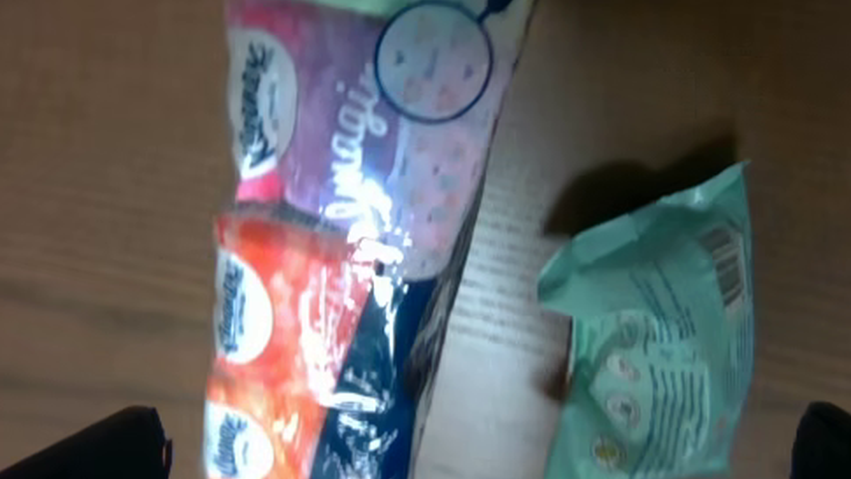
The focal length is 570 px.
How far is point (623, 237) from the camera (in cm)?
17.5
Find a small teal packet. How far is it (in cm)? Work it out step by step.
Pixel: (648, 279)
Edge pixels: (573, 335), (752, 338)
Span in pixels = sqrt((752 - 573)^2 + (338 - 335)^2) = 179 px
Physical span ≈ 5.7 cm
Depth = focal length * physical span / span in pixels = 570 * 5.7 / 179 = 18.2 cm
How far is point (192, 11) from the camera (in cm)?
18.7
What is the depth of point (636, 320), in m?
0.170
